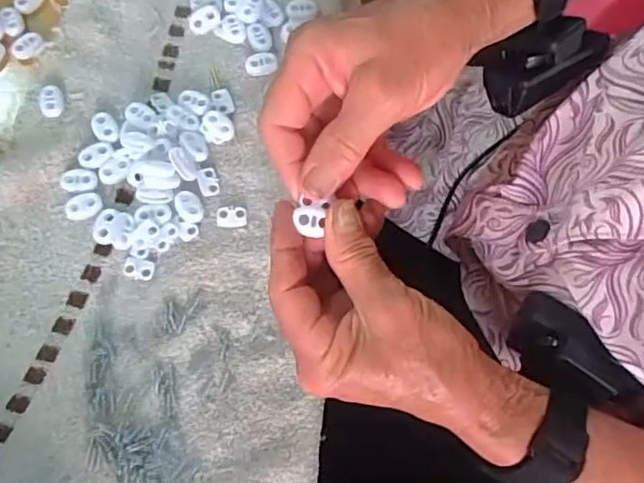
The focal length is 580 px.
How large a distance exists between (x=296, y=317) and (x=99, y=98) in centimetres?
21.4

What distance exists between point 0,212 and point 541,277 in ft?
1.063

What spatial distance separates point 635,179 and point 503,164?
90 millimetres

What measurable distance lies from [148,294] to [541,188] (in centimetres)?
23.8

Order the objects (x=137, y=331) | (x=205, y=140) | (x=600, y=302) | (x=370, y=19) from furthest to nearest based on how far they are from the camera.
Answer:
(x=205, y=140) → (x=137, y=331) → (x=600, y=302) → (x=370, y=19)

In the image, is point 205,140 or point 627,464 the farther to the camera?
point 205,140

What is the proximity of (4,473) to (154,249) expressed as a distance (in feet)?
0.478

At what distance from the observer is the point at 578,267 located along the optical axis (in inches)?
12.24

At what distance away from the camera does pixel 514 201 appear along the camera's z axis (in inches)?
13.60

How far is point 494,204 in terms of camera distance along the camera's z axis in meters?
0.349

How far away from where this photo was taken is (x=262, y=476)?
313 millimetres

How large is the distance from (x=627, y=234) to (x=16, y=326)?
13.01 inches

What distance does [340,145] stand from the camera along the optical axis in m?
0.276

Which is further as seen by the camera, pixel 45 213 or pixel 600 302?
pixel 45 213

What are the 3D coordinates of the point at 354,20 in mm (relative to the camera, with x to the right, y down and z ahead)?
(15, -103, 272)

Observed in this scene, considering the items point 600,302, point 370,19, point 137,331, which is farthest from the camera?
point 137,331

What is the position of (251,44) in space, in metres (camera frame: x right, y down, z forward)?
(-0.049, -0.135, 0.395)

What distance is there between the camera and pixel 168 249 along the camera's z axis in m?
0.349

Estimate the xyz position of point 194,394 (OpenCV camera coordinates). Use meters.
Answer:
(-0.072, 0.086, 0.325)

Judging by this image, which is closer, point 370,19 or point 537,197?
point 370,19

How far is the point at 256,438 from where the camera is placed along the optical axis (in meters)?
0.321

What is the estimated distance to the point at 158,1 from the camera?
40.4 centimetres

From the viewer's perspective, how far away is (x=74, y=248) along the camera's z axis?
34.7 cm
